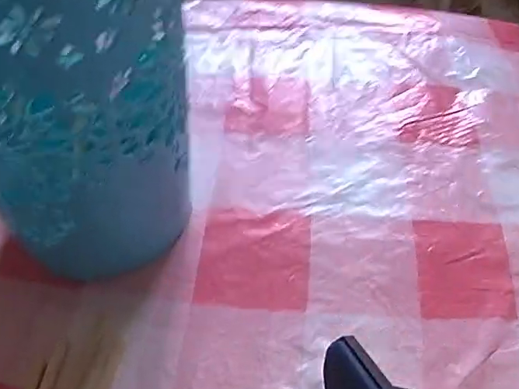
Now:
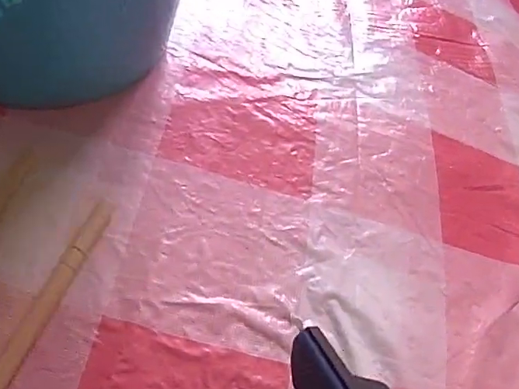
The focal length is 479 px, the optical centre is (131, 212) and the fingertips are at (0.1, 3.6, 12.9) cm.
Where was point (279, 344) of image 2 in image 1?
out of view
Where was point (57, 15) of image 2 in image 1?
[101, 229]
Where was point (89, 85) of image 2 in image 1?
[138, 257]
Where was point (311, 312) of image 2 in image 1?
out of view
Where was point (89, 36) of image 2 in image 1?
[127, 234]
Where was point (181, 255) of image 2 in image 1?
[213, 371]
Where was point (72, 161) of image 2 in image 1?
[134, 316]
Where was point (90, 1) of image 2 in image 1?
[120, 216]
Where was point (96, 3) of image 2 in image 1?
[124, 216]
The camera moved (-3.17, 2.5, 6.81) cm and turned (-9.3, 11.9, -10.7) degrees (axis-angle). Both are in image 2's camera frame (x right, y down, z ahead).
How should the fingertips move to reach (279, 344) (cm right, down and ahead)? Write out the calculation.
Match in image 1: out of view, so can't triangulate
Depth by eye ≈ 12.8 cm
Right of the camera ≈ 4.2 cm
Down from the camera ≈ 3.7 cm
From the fingertips = (right, down, depth) − fingertips = (4.2, 3.7, 12.8) − (0.1, 3.6, 12.9) = (4.1, 0.1, -0.1) cm
Between the fingers? maybe
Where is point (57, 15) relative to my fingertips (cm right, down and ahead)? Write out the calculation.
Match in image 1: (101, 229)
Lens distortion: too large to triangulate
Depth by eye ≈ 12.8 cm
Right of the camera ≈ -2.1 cm
Down from the camera ≈ -5.6 cm
From the fingertips = (right, down, depth) − fingertips = (-2.1, -5.6, 12.8) − (0.1, 3.6, 12.9) = (-2.2, -9.2, -0.1) cm
Between the fingers? no
